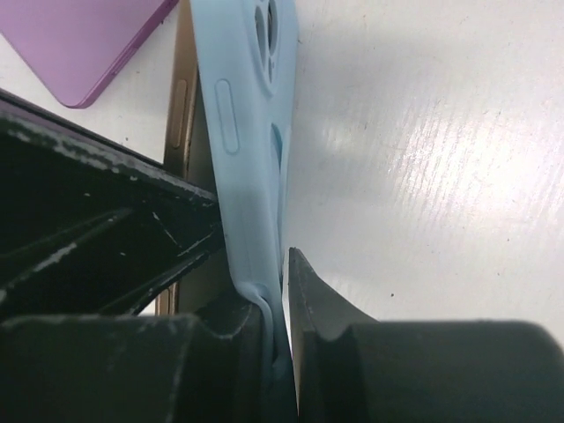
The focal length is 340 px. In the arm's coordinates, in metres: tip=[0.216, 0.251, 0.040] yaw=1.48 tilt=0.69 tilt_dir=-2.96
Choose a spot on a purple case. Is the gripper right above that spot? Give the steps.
Purple case: at (75, 43)
Where the gripper would land: (291, 238)
Gap right in the image ≈ -0.111 m
Gap up in the image ≈ 0.097 m
Image right, in the arm's axes = (cos(yaw), sin(yaw)) = (cos(1.48), sin(1.48)) = (0.091, 0.996)
Image up, in the arm's axes = (-sin(yaw), cos(yaw)) = (-0.996, 0.091)
Move = gap right · image right + gap up · image up = -0.111 · (0.091, 0.996) + 0.097 · (-0.996, 0.091) = (-0.107, -0.102) m
Target = tip + move = (0.216, 0.251) + (-0.107, -0.102) = (0.109, 0.149) m
Length of the move = √((-0.107)² + (-0.102)²) = 0.148 m
Lined up (within 0.02 m)? 0.148 ≥ 0.02, so no
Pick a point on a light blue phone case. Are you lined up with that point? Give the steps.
Light blue phone case: at (243, 118)
Where the gripper would land: (291, 238)
Gap right in the image ≈ 0.006 m, after correcting for the viewing angle (in raw pixels, the point is left of the landing spot)
Gap up in the image ≈ 0.054 m
Image right, in the arm's axes = (cos(yaw), sin(yaw)) = (cos(1.48), sin(1.48)) = (0.091, 0.996)
Image up, in the arm's axes = (-sin(yaw), cos(yaw)) = (-0.996, 0.091)
Move = gap right · image right + gap up · image up = 0.006 · (0.091, 0.996) + 0.054 · (-0.996, 0.091) = (-0.053, 0.011) m
Target = tip + move = (0.216, 0.251) + (-0.053, 0.011) = (0.163, 0.262) m
Length of the move = √((-0.053)² + 0.011²) = 0.054 m
Lined up (within 0.02 m)? 0.054 ≥ 0.02, so no
